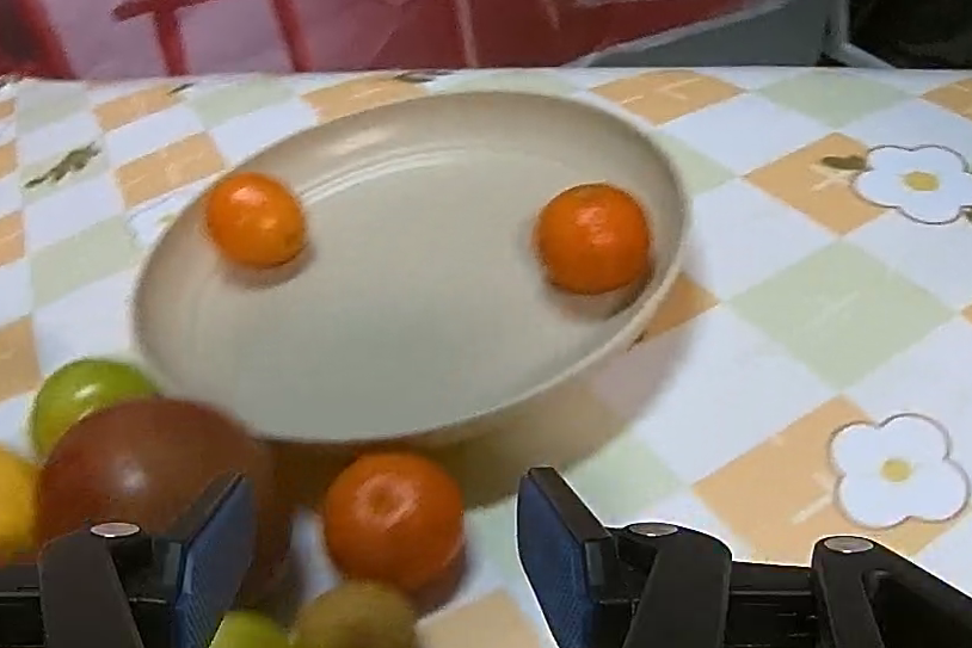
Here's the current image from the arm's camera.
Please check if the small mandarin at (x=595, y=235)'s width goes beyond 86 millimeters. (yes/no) No
